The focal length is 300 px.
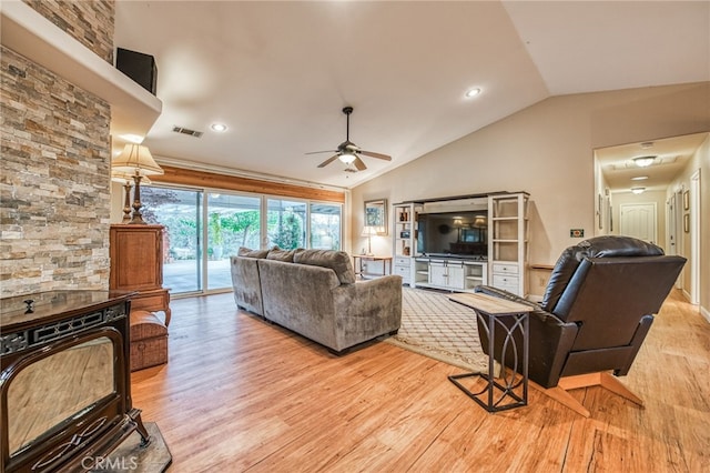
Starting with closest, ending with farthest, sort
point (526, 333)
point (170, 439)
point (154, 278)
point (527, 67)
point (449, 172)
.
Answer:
1. point (170, 439)
2. point (526, 333)
3. point (154, 278)
4. point (527, 67)
5. point (449, 172)

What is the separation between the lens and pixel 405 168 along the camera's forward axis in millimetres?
7133

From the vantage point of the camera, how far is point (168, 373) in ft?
8.27

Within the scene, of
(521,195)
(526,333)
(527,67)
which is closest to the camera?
(526,333)

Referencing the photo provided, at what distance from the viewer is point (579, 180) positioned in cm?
479

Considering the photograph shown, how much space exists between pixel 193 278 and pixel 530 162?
21.5 ft

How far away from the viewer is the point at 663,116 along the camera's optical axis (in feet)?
13.4

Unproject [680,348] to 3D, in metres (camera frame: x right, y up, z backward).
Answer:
(3.36, -1.15, -3.07)

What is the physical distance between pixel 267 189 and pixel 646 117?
662 cm

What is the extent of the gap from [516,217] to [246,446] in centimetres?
527

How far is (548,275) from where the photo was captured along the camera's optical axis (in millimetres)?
5070

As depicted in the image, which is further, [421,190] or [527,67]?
[421,190]

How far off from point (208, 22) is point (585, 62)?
4.38 meters

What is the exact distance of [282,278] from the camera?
11.1 feet

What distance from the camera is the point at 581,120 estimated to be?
4742mm

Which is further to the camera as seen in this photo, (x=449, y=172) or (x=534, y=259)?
(x=449, y=172)

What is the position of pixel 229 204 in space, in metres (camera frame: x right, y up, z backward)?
(-2.60, 0.65, -6.15)

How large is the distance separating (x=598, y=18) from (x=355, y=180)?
18.4 ft

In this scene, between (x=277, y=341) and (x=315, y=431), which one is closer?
(x=315, y=431)

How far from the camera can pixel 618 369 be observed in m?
2.17

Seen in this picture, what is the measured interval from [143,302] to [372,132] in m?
4.17

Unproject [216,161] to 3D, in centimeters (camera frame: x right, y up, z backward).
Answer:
(-264, 143, -570)

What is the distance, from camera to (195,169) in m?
5.60
